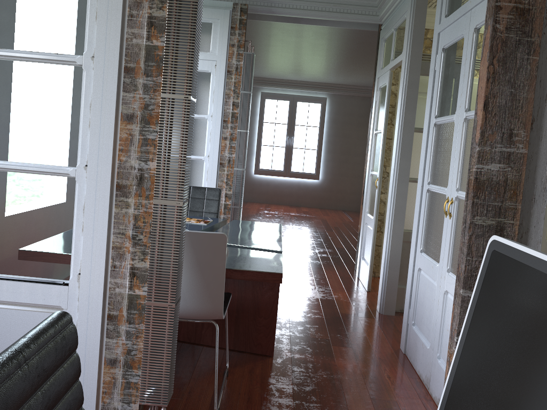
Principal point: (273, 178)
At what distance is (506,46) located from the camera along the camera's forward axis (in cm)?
167

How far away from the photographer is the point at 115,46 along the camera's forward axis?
70.5 inches

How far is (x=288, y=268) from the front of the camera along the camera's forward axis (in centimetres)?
533

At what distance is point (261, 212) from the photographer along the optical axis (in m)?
9.79

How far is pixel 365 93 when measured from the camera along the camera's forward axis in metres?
11.3

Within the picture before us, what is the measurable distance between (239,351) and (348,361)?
71 centimetres

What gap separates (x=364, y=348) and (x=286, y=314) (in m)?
0.76

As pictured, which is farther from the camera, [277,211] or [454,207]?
[277,211]

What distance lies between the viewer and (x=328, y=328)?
3.62m

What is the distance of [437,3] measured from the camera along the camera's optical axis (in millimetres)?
3181

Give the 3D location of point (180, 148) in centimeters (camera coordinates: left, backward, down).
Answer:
(35, -178, -11)

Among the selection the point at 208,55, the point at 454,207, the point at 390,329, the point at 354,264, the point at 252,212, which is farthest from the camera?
the point at 252,212

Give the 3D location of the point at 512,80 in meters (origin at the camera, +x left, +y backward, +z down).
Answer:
(-0.84, -1.67, -0.35)

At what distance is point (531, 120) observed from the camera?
66.2 inches

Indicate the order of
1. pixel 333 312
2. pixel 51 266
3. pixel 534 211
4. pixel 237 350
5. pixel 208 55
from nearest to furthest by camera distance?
pixel 534 211 → pixel 51 266 → pixel 237 350 → pixel 333 312 → pixel 208 55

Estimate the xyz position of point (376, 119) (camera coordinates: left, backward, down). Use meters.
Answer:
(-1.09, -5.02, -0.63)

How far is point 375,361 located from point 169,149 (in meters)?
2.14

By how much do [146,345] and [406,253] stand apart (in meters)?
2.83

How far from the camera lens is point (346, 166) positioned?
11.5m

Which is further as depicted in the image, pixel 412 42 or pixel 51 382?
pixel 412 42

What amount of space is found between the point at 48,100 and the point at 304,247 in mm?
5105

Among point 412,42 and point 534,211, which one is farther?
point 412,42

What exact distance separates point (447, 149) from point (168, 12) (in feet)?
6.02
